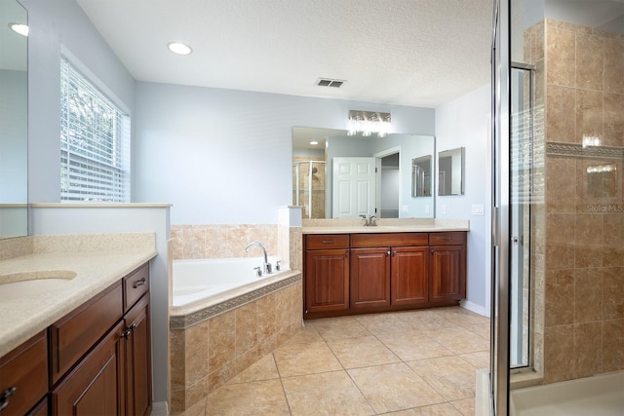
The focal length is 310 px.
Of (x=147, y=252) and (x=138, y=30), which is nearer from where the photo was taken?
(x=147, y=252)

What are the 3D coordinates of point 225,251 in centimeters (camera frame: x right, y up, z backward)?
(-89, -45, -315)

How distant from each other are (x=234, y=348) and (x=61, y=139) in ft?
5.44

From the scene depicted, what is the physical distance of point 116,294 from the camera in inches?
44.9

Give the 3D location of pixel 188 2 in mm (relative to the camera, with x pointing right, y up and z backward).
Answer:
(-751, 1253, -1871)

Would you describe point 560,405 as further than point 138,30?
No

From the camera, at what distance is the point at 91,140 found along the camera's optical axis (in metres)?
2.24

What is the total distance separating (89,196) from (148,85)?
138 centimetres

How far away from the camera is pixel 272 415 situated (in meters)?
1.62

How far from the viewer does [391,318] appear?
10.1 ft

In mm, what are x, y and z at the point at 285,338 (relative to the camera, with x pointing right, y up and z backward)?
(-220, -1074, -2525)

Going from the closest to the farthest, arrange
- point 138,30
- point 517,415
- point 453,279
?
1. point 517,415
2. point 138,30
3. point 453,279

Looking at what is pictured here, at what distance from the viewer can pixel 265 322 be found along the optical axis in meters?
2.28

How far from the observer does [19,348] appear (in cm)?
62

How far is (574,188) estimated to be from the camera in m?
1.48

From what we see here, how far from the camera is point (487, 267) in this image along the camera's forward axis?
10.3 ft

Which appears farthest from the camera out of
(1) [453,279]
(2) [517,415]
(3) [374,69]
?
(1) [453,279]

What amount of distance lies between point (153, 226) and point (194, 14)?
1406 millimetres

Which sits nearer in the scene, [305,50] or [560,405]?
[560,405]

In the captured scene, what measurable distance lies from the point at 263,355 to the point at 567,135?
228 centimetres

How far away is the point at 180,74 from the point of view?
2865mm

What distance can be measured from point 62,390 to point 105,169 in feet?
7.14

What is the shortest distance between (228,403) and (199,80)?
8.99ft
